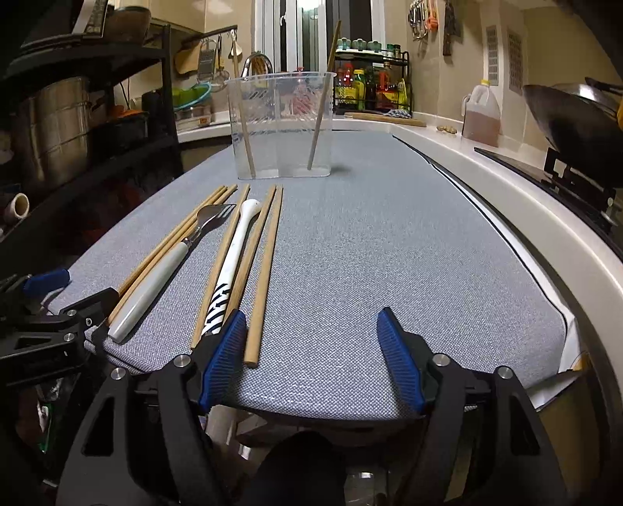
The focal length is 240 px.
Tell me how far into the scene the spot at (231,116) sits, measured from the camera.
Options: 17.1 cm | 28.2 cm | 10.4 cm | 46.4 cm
28.2 cm
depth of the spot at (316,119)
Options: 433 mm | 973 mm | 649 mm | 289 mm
289 mm
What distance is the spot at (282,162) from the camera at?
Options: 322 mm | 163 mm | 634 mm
322 mm
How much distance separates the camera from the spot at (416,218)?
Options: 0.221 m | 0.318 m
0.221 m
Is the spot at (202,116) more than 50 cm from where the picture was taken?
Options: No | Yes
Yes
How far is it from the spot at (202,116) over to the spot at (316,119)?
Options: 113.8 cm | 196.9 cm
113.8 cm
